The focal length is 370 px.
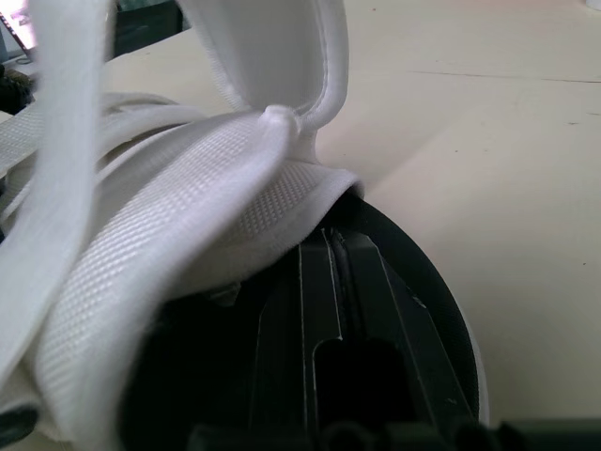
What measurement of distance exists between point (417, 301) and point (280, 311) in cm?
2.4

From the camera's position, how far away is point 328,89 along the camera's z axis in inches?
3.63

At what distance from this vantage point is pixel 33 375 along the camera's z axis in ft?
0.199

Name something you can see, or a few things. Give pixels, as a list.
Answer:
- white strap (189, 254)

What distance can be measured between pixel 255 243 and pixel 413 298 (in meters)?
0.031

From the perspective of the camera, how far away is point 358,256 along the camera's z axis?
0.065 metres

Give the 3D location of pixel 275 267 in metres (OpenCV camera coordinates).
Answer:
(-0.005, 0.008, 0.072)

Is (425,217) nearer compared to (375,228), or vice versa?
(375,228)

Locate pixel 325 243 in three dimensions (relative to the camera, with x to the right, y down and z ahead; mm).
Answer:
(4, 3, 71)

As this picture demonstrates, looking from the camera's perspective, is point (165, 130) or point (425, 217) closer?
point (165, 130)

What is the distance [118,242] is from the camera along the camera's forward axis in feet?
0.202

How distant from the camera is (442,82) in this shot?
22.7cm

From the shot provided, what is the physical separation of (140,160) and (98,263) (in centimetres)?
3.0

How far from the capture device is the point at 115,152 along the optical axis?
9.4cm

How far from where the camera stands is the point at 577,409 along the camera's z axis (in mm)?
82

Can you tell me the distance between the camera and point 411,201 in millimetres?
148

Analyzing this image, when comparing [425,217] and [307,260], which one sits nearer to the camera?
[307,260]
